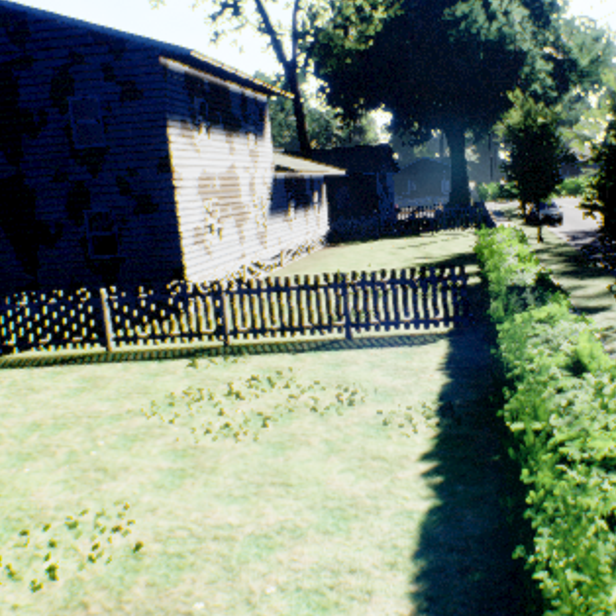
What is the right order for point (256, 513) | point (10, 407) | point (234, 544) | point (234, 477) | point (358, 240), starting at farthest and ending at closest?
1. point (358, 240)
2. point (10, 407)
3. point (234, 477)
4. point (256, 513)
5. point (234, 544)

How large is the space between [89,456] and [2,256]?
46.2ft

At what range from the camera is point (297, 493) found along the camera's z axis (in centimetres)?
823

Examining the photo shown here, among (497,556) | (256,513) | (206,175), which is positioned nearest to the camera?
(497,556)

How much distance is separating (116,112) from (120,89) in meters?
0.73

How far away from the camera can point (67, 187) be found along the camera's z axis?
21.3m

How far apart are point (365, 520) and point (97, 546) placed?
2964mm

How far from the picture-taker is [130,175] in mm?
20694

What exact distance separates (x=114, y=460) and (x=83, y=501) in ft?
4.04

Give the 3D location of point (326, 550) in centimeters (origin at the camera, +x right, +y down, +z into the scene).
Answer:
(26, 250, 689)

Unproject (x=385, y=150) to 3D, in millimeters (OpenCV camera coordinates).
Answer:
(6202, -12482, 47982)

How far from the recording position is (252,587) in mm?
6510

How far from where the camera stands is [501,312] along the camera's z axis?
348 inches

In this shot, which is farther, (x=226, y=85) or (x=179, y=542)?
(x=226, y=85)

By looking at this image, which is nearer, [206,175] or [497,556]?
[497,556]

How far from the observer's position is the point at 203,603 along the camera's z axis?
6.36m

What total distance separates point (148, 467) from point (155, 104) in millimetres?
13578

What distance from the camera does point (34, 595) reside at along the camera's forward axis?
278 inches

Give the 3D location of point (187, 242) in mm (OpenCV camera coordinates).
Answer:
(-3681, -2210, 21034)

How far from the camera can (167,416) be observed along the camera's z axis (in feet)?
38.6

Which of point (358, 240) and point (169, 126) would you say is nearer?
point (169, 126)

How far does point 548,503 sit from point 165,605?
13.3ft

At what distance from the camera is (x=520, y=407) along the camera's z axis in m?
5.49
